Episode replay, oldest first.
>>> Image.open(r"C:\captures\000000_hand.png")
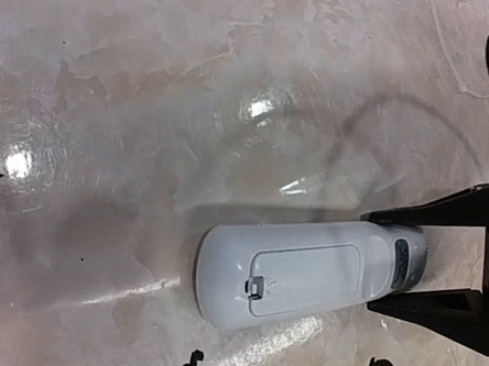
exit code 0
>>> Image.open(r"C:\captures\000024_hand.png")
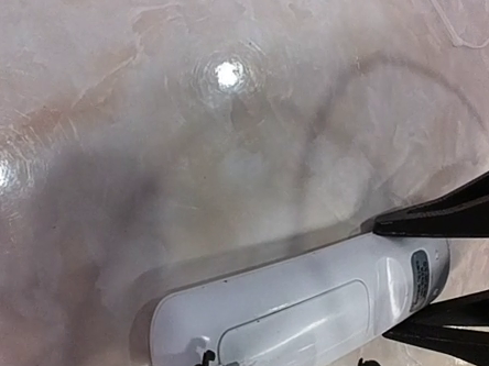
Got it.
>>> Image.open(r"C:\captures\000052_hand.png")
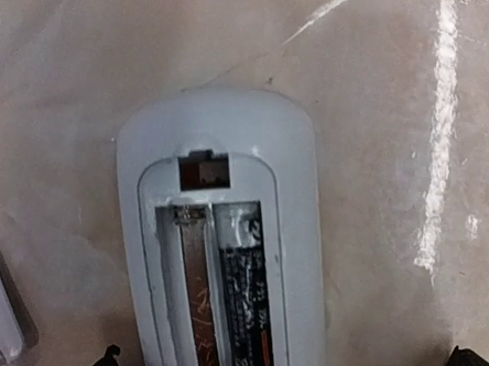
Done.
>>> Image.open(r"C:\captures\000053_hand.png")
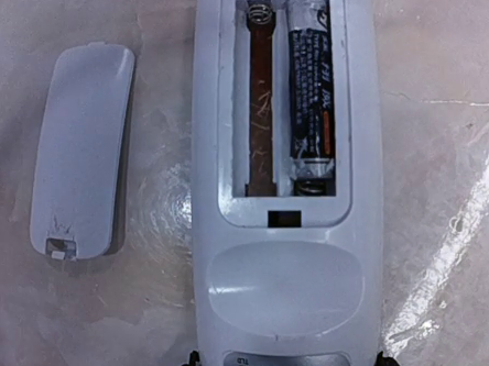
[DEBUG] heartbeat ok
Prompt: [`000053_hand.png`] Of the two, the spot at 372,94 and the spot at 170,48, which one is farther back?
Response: the spot at 170,48

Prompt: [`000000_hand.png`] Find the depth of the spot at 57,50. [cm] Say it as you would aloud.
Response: fourteen centimetres

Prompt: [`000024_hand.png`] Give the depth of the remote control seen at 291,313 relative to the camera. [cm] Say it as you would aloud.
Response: twelve centimetres

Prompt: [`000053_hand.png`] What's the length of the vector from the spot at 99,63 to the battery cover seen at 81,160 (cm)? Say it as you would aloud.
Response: three centimetres

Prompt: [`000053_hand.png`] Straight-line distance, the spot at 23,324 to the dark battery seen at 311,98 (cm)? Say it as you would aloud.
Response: eleven centimetres

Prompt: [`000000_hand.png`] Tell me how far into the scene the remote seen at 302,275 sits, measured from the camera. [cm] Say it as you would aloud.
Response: seventeen centimetres

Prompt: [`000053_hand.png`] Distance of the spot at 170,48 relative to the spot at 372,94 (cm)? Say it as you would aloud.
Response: six centimetres

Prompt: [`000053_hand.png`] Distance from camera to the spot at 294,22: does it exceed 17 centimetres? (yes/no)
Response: no

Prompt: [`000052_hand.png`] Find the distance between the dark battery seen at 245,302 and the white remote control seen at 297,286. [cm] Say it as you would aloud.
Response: one centimetre

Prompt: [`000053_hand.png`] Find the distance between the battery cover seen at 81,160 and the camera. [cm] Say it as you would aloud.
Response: ten centimetres

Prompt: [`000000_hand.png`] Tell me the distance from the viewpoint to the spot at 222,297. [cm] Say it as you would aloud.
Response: sixteen centimetres

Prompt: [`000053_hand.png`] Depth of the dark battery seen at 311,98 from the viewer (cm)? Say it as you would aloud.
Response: eight centimetres

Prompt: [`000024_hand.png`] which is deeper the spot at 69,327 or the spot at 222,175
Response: the spot at 222,175

